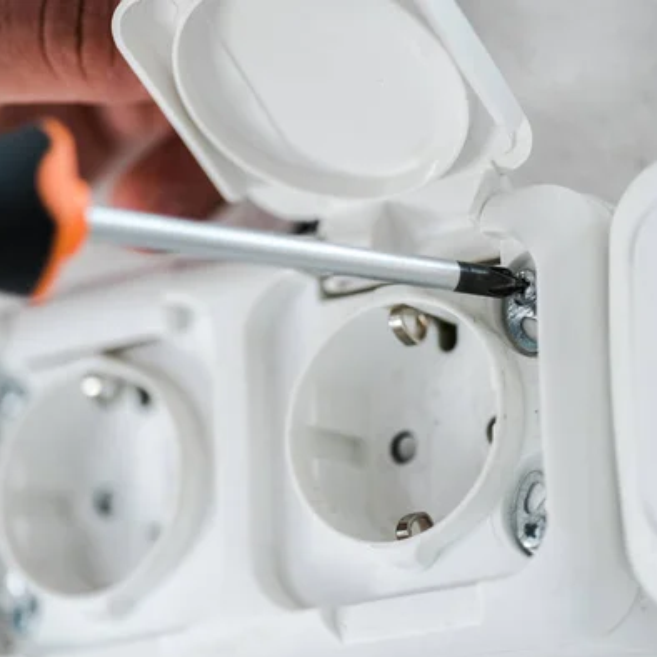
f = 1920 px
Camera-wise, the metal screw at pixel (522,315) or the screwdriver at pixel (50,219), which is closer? The screwdriver
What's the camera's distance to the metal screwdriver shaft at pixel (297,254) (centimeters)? Roughly 30.8 cm
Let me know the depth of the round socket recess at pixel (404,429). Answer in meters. Roughly 0.350 m
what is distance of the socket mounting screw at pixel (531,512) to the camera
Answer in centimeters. Roughly 32.0 cm
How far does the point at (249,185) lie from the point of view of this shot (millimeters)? Roughly 349 mm
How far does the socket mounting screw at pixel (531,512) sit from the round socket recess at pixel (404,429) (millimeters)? Roughly 37 mm
